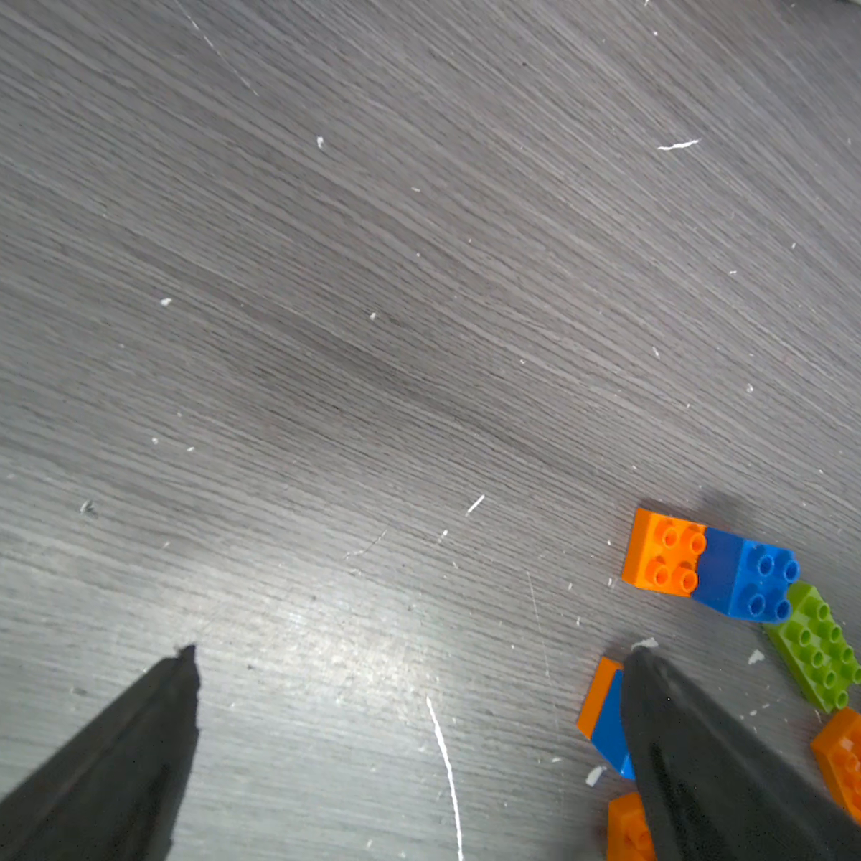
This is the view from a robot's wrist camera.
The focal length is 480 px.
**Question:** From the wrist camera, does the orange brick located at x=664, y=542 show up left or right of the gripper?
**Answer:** Pretty sure it's right.

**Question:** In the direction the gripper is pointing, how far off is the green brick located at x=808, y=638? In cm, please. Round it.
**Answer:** 11 centimetres or so.

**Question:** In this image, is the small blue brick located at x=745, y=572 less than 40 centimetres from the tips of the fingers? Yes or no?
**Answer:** yes

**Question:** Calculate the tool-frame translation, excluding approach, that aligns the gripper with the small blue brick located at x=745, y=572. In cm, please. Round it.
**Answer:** Move the gripper 15 centimetres right and 6 centimetres down.

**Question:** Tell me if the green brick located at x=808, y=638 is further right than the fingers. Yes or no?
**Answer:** yes

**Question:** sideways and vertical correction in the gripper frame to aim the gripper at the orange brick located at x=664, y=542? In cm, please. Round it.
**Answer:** Aligning the claw with the orange brick located at x=664, y=542 in the gripper frame takes 11 centimetres right and 5 centimetres down.

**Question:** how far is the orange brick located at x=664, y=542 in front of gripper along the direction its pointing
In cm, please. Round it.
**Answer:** The orange brick located at x=664, y=542: 10 centimetres.

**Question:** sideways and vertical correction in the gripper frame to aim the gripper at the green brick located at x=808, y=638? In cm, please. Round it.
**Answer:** The alignment correction needed for the green brick located at x=808, y=638 in the tool frame is 21 centimetres right and 11 centimetres down.

